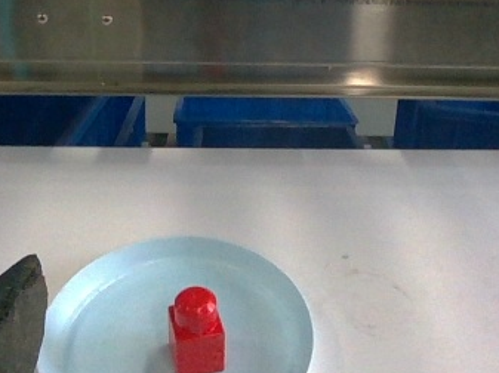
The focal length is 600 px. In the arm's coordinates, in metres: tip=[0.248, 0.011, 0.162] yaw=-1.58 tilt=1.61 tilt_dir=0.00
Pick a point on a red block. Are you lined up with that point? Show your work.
Red block: pixel (196, 332)
Going straight down, the gripper lands: below the picture
Offset right in the picture ≈ -0.037 m
Offset up in the picture ≈ 0.183 m
Picture right, in the arm's axes = (cos(yaw), sin(yaw)) = (cos(-1.58), sin(-1.58)) = (-0.009, -1.000)
Picture up, in the arm's axes = (-sin(yaw), cos(yaw)) = (1.000, -0.009)
Move = offset right * picture right + offset up * picture up = -0.037 * (-0.009, -1.000) + 0.183 * (1.000, -0.009) = (0.183, 0.035) m
New position = tip + move = (0.248, 0.011) + (0.183, 0.035) = (0.431, 0.046) m
Length of the move = sqrt(0.183^2 + 0.035^2) = 0.186 m
Lined up (within 0.02 m)? 0.186 >= 0.02, so no
